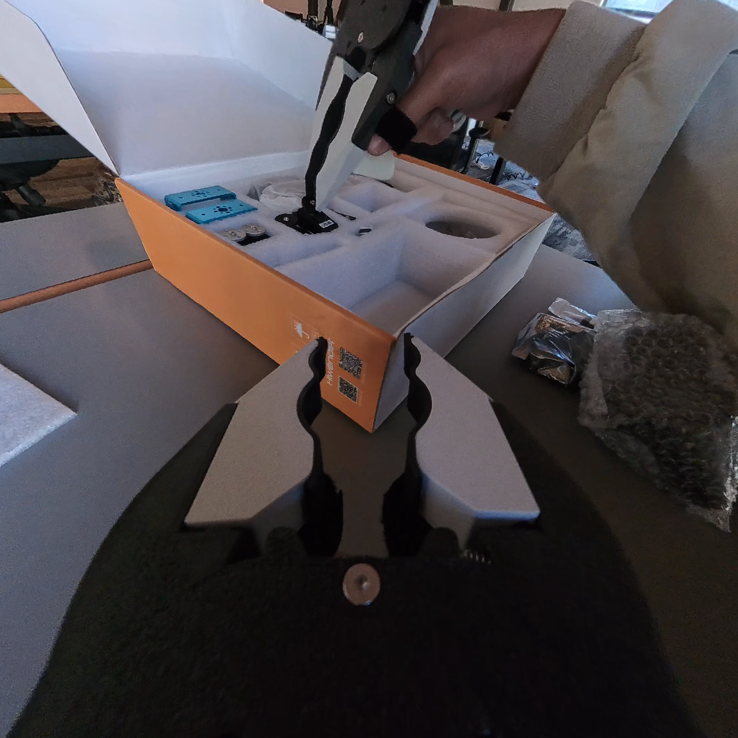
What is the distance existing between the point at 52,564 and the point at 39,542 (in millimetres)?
15

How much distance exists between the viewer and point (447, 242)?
300mm

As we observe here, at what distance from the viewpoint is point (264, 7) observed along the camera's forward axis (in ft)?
1.460

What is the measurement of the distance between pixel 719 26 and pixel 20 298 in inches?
20.24

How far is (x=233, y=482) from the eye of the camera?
0.229 feet

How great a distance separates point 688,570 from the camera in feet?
0.608

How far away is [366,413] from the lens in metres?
0.205

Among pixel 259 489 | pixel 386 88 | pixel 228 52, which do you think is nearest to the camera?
pixel 259 489

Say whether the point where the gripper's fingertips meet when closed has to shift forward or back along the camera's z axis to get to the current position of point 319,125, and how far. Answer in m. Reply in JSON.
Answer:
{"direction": "forward", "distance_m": 0.102}

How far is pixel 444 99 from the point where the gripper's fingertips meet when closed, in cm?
21.0

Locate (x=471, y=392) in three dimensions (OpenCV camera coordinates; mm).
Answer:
(32, 8, 98)

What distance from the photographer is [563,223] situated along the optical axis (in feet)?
9.124

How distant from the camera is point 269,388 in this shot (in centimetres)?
9.9

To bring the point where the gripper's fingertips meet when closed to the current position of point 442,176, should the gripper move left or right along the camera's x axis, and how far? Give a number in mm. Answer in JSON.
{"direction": "right", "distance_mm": 96}

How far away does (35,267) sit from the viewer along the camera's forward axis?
30.0 cm

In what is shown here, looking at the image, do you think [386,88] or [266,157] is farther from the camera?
[266,157]

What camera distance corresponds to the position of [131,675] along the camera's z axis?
0.134 ft

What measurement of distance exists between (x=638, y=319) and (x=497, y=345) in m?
0.110

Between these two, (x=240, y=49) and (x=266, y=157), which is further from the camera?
(x=240, y=49)

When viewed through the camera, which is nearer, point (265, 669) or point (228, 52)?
point (265, 669)

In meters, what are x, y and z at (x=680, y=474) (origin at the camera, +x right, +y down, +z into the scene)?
(0.206, 0.070, 0.205)

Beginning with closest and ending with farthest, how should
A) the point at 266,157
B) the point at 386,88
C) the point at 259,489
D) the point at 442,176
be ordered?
the point at 259,489, the point at 386,88, the point at 266,157, the point at 442,176

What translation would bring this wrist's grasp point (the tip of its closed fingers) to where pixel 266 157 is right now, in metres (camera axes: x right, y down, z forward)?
(-0.116, -0.225, 0.196)

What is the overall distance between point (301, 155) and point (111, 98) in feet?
0.656

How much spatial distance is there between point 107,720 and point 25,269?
1.364 feet

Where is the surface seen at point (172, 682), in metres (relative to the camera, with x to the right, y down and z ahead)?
(-0.025, 0.041, 0.040)

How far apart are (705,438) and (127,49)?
0.740 meters
